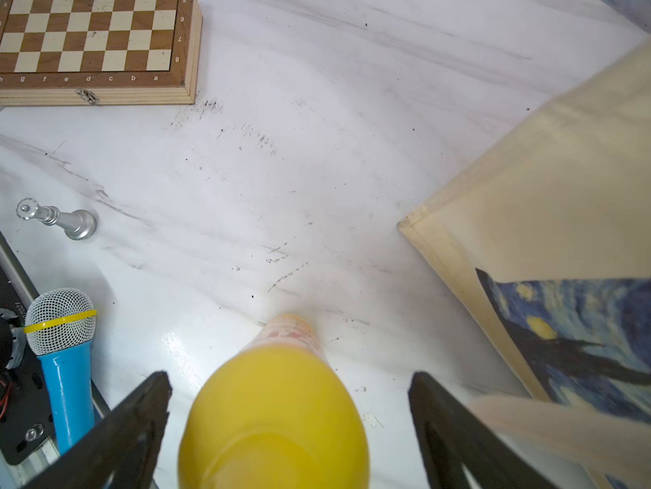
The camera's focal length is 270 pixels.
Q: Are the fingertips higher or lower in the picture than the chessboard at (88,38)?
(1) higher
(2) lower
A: 2
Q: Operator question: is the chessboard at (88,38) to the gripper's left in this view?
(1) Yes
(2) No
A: 1
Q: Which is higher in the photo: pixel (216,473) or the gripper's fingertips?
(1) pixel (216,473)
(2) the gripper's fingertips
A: 2
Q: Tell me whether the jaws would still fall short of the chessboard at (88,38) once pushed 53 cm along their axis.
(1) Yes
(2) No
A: 2
